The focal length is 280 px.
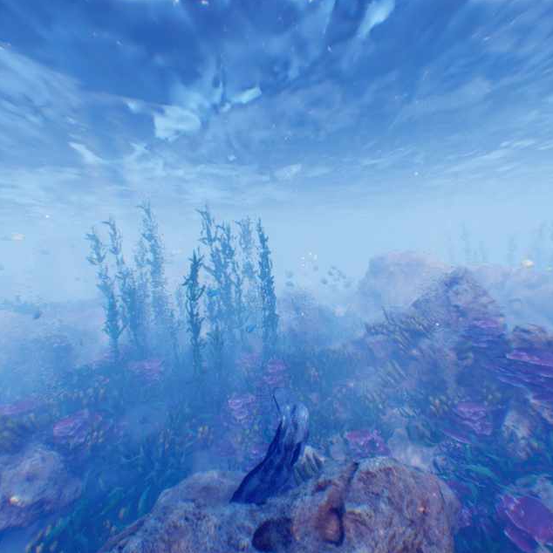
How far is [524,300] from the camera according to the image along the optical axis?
14703 millimetres

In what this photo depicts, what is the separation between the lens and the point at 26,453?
7.25 meters

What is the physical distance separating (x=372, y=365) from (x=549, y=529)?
23.8 ft

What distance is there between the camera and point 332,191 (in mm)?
31197

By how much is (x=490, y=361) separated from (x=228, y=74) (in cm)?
1312

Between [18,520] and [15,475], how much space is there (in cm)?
92

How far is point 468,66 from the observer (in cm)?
1106

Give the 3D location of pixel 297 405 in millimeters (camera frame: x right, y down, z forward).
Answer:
(461, 2743, 5962)

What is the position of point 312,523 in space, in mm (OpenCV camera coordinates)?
(530, 3595, 4070)

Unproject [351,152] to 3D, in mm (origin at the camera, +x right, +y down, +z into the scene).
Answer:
(5307, -8714, 19529)

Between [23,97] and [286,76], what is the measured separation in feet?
34.5

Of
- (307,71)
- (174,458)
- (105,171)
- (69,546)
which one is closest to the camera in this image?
(69,546)

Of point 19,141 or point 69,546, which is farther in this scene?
point 19,141

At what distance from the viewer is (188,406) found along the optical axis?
10942mm

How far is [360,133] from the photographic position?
1650cm

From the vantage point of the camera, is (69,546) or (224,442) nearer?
(69,546)

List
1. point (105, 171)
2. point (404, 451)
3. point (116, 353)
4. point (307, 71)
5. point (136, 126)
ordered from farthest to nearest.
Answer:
point (105, 171), point (136, 126), point (116, 353), point (307, 71), point (404, 451)

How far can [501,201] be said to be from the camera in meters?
47.5

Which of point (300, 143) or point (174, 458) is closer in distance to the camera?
point (174, 458)

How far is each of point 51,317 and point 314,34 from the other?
24.9 meters

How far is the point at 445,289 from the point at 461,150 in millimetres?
15649

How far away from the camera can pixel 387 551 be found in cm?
374

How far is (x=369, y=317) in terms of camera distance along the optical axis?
19.5 meters
